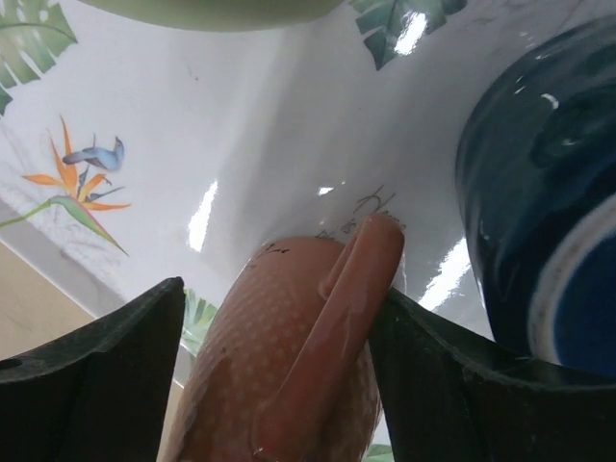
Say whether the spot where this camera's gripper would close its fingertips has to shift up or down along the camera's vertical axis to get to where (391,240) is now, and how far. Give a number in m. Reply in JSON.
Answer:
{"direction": "up", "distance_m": 0.025}

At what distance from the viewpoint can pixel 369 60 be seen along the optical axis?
5.81 inches

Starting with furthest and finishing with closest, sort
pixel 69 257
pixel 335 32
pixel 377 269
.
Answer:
pixel 69 257, pixel 335 32, pixel 377 269

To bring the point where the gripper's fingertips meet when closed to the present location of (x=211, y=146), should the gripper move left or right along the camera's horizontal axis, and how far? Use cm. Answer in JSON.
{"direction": "left", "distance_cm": 2.9}

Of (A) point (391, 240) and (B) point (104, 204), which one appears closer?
(A) point (391, 240)

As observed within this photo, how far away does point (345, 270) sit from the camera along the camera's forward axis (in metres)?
0.12

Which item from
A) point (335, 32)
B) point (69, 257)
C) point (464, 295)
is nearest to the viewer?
point (335, 32)

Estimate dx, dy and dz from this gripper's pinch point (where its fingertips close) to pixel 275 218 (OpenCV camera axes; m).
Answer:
(-0.002, -0.034, 0.042)

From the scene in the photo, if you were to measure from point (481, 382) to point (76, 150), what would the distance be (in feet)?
0.70

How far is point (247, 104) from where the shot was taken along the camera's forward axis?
16.8 cm

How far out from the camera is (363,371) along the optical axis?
137 mm

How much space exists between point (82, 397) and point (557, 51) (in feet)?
0.49

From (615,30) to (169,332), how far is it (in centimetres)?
15.2

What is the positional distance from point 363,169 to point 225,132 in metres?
0.06

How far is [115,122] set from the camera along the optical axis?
0.625ft

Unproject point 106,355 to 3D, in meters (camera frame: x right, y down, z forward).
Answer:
(-0.039, 0.024, 0.078)

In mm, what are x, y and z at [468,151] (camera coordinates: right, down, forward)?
(53, -27, 144)

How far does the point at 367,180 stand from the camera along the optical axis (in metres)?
0.17

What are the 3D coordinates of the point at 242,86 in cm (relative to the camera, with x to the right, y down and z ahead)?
(-2.6, -5.7, 16.5)

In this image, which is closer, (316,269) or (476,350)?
(476,350)

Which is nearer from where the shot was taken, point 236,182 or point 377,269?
point 377,269

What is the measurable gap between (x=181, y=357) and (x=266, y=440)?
0.540 ft

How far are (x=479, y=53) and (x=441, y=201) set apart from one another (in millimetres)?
52

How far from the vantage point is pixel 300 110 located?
6.40 inches

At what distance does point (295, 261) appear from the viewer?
0.541 ft

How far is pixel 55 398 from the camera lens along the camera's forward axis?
0.195 ft

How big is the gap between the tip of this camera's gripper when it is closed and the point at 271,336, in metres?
0.01
